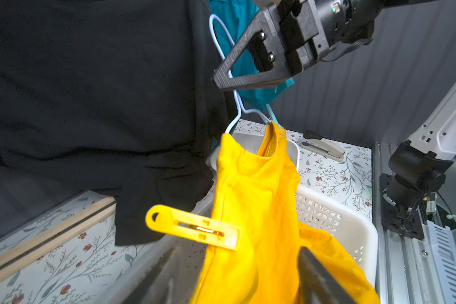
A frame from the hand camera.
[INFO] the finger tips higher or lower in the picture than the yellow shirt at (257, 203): Lower.
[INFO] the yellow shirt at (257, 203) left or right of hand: Right.
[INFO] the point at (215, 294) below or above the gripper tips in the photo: Below.
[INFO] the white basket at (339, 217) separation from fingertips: 29.0 centimetres.
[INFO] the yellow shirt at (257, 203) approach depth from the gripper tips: 7.4 centimetres.
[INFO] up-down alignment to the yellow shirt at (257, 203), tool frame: 3.0 centimetres down.
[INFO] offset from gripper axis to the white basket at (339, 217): 18.3 centimetres right; 14.5 centimetres down.
